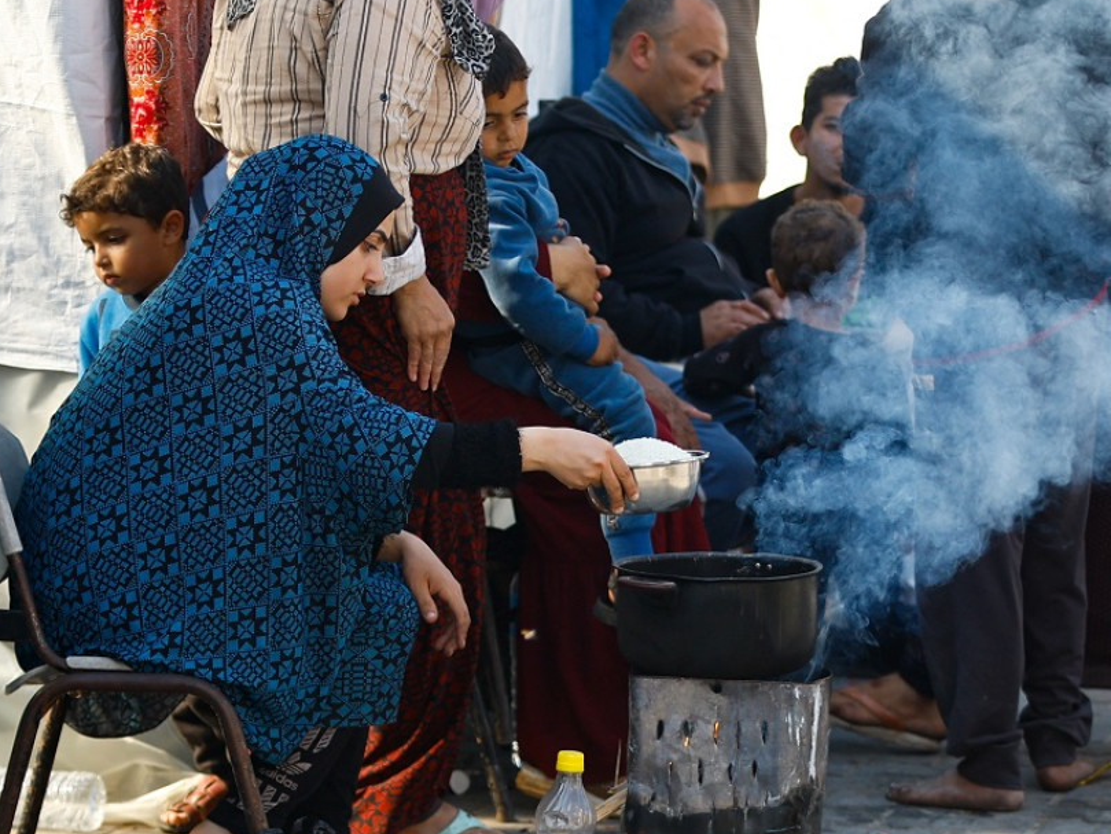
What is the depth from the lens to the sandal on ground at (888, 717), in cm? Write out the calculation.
Opposite edges: (832, 691), (946, 732)
True size across the line of sight ≈ 36.4 cm
Size in the image = √((946 - 832)² + (732 - 691)²) = 121 px
Focal length ≈ 3990 px
Depth = focal length · true size / size in the image = 3990 · 36.4 / 121 = 1200.3 cm
